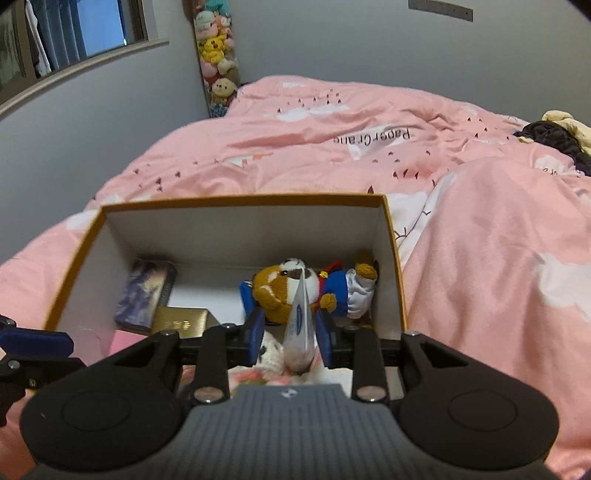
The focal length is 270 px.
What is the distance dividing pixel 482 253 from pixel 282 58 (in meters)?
1.916

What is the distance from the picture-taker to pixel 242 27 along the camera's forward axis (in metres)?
1.452

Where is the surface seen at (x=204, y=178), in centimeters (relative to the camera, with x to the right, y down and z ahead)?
(-14.8, -12.0, 44.7)

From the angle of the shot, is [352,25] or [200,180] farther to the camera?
[352,25]

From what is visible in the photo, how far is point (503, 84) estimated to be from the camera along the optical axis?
1126mm

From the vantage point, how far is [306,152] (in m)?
0.546

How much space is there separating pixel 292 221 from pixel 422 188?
0.219m

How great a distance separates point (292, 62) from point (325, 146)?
1469mm

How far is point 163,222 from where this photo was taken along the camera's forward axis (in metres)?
0.274

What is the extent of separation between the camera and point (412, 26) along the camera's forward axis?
3.777ft

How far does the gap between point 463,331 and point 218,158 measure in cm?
50.4

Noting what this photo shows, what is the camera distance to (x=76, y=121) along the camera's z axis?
3.063 ft

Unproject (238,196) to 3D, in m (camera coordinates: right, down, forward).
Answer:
(-0.046, -0.046, 0.235)

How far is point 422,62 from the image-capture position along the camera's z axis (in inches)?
50.85

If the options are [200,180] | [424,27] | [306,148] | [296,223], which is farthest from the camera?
[424,27]

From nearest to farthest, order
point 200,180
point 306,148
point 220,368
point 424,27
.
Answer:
point 220,368 → point 200,180 → point 306,148 → point 424,27

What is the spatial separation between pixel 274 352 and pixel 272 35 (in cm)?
196.3

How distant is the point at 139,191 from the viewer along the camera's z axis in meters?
0.465

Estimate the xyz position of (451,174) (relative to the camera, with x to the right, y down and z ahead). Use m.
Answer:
(0.213, -0.099, 0.318)

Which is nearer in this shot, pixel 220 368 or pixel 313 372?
pixel 220 368

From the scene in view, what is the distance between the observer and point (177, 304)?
311mm

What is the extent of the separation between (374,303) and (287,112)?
64.2 cm

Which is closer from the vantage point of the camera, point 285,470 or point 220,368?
point 285,470
